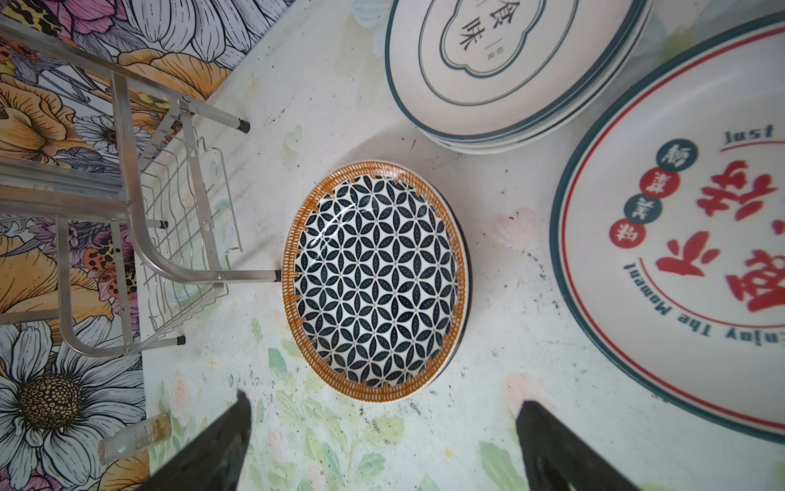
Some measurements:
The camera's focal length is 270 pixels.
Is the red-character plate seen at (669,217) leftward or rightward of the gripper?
right
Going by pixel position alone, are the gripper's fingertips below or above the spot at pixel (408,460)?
above
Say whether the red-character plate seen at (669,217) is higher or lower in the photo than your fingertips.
higher
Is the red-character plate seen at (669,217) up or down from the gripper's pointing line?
up
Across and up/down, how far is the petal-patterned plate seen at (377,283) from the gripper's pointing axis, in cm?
left by 0.5 cm; down by 5.9 cm
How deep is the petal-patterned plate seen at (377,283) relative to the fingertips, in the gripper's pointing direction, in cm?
~17.8 cm
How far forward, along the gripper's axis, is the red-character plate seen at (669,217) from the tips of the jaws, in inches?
~4.0 in
